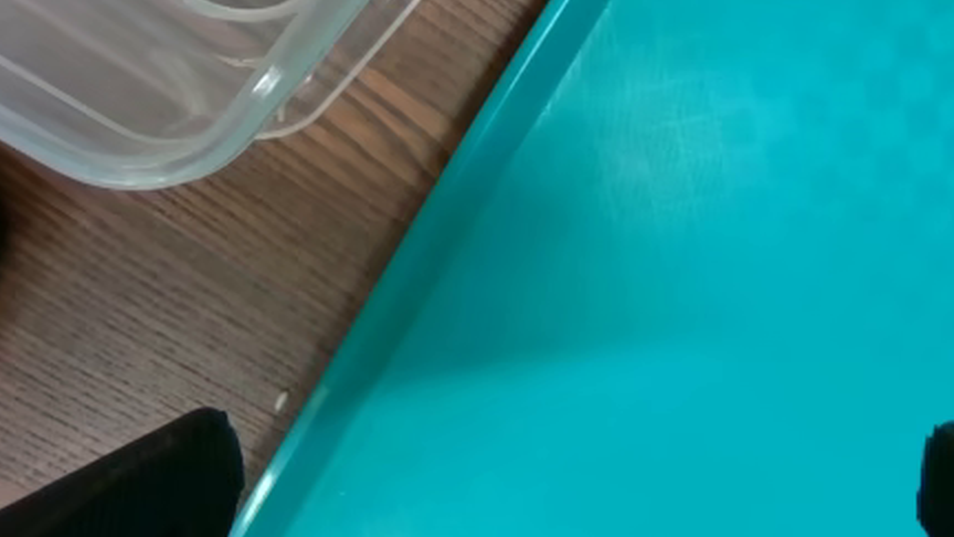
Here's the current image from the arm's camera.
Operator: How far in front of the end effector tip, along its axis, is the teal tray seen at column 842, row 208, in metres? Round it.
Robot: ~0.14 metres
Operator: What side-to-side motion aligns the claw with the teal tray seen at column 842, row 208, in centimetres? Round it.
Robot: Right: 9 centimetres
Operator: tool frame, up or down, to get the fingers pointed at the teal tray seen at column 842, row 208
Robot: Down
